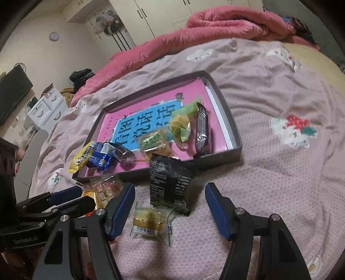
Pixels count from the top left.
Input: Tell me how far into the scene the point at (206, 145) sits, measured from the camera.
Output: 0.143m
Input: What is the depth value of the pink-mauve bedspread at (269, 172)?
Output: 0.118m
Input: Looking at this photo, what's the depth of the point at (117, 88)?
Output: 0.427m
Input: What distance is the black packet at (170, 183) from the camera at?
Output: 0.130m
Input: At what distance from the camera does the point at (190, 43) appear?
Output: 0.506m
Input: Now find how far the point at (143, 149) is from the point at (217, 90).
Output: 0.160m
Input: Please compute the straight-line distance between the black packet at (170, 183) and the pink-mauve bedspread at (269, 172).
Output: 0.113m
